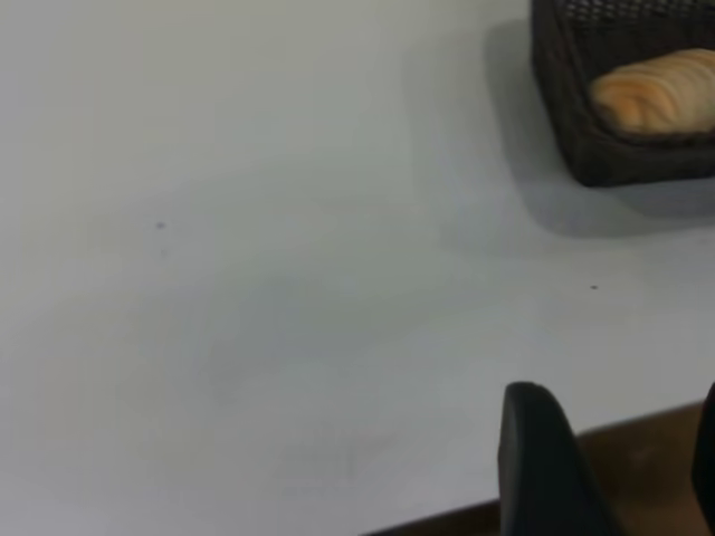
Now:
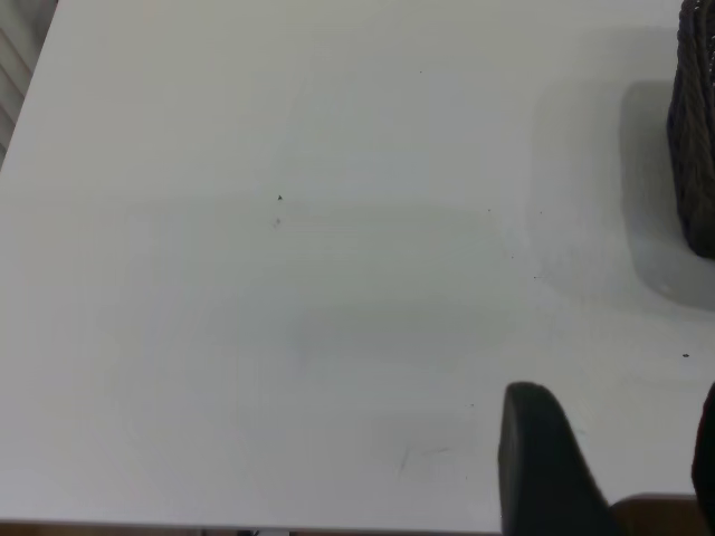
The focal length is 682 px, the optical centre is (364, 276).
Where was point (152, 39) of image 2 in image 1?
out of view
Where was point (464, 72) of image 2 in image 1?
[322, 46]
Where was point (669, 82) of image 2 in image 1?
[523, 20]
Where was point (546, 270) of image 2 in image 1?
[446, 234]
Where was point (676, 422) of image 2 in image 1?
[597, 354]
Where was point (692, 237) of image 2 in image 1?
[575, 171]
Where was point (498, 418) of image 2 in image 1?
[431, 392]
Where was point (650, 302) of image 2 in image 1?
[550, 243]
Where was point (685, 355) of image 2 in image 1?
[592, 287]
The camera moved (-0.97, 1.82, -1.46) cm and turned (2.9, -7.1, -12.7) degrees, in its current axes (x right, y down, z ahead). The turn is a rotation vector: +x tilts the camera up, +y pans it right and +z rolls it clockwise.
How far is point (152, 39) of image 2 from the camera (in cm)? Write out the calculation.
Match in image 1: out of view, so can't triangulate
Depth ≈ 57.8 cm
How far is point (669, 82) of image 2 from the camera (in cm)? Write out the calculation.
Match in image 1: (523, 20)
Lens distortion: small
With the camera's turn undone = (523, 20) rotated by (-2.9, 7.1, 12.7) degrees = (662, 100)
Disparity in y = 100 - 82 = 18 px
Pixels from centre = 100 - 276 = -176 px
Depth = (focal length · move down - pixels from centre · move ahead) / disparity = (682 · 1.82 - (-176) · (-1.46)) / 18 = (1241.24 - 256.96) / 18 = 984.28 / 18 = 54.7 cm
